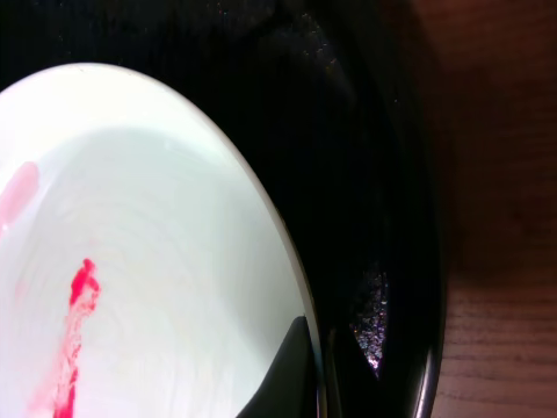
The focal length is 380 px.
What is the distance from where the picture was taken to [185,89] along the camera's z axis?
0.486ft

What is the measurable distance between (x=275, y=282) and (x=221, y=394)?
43 millimetres

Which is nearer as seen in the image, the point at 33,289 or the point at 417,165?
the point at 417,165

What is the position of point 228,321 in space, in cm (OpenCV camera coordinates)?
(-1.6, 3.6, 12.2)

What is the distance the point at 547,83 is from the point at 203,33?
0.388 ft

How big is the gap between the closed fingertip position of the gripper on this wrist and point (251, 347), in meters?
0.030

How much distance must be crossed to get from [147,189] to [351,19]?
0.296 feet

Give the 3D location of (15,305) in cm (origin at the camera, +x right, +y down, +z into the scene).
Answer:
(-10.9, 4.0, 16.5)

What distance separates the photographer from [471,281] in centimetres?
11.7

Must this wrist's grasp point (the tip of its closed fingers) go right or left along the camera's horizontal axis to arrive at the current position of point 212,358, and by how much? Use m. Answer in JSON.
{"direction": "left", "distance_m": 0.029}

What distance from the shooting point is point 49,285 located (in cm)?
15.7

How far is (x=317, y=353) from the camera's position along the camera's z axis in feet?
0.246

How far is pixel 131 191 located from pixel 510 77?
5.13 inches

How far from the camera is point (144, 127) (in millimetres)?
134

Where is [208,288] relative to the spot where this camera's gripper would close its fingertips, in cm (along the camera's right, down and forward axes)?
(-3.0, -0.8, 3.1)

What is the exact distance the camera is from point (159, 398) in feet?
0.437

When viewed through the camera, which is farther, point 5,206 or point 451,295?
point 5,206

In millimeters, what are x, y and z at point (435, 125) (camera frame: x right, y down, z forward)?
(51, -27, 118)

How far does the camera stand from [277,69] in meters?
0.134

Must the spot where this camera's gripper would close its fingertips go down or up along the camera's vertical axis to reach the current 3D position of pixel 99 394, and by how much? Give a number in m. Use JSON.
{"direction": "down", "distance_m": 0.034}

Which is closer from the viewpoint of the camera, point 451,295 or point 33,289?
point 451,295

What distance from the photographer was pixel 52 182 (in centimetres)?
15.5

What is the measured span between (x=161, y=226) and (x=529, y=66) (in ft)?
0.420

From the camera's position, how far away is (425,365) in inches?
4.50

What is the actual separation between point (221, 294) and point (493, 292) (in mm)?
87
